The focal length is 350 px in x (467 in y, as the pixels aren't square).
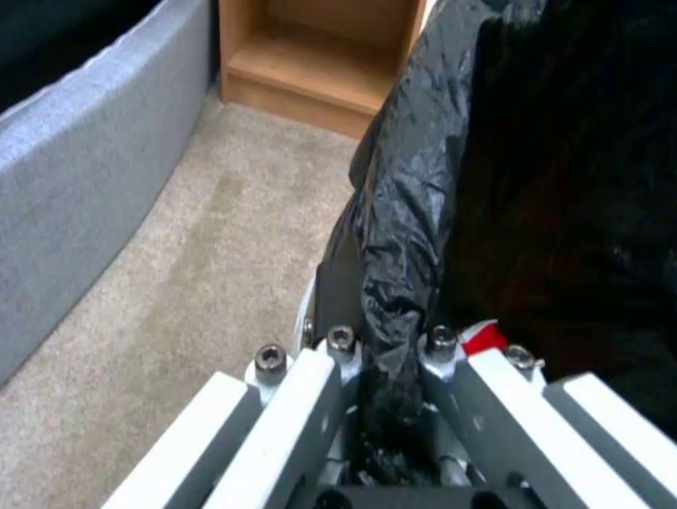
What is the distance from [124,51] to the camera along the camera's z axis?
0.462m

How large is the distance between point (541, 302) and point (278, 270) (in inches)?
14.97

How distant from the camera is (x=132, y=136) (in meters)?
0.476

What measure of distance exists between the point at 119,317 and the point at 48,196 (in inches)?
5.43

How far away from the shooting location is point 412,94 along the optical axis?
0.427 ft

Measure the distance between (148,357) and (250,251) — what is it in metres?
0.183

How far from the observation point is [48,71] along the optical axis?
385mm

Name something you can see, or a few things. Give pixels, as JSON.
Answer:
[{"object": "red-and-white packet", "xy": [485, 336]}]

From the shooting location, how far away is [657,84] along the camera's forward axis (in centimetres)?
16.1

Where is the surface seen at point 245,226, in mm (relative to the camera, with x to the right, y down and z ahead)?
(-153, -35, 581)

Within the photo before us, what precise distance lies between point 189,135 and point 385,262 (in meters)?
0.675

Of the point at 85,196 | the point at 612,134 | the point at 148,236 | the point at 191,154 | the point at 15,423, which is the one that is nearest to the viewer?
the point at 612,134

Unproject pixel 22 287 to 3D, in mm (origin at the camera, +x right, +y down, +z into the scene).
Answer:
(-333, 26, 368)

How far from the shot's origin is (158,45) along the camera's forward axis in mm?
505

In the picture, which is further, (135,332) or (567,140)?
(135,332)

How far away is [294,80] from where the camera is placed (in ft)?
2.499

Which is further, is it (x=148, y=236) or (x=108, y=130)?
(x=148, y=236)

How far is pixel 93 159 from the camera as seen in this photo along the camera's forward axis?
41.6cm
